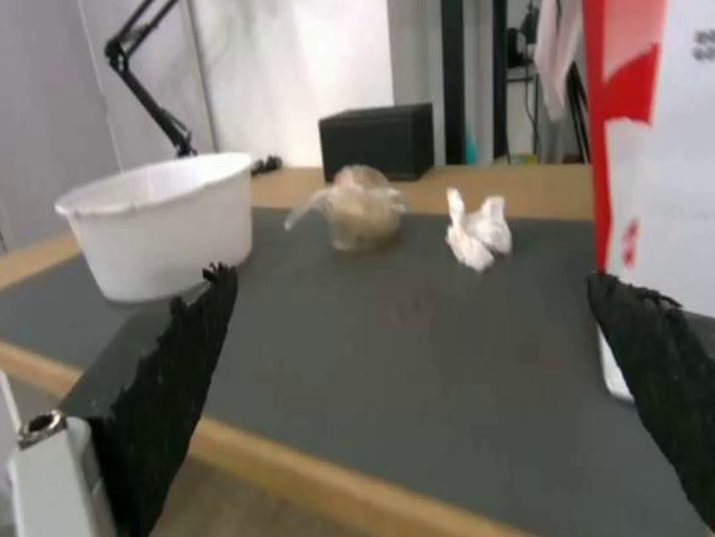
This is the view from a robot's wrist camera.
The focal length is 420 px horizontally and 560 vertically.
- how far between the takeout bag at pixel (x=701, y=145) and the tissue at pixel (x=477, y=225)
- 0.26 meters
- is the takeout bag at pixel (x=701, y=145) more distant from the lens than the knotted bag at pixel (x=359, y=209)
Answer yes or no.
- no
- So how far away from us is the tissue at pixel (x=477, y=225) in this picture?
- 0.47 meters
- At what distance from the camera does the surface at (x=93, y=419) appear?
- 0.07 meters
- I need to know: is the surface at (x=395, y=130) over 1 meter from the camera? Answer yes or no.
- no
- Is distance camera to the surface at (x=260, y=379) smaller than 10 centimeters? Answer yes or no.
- no
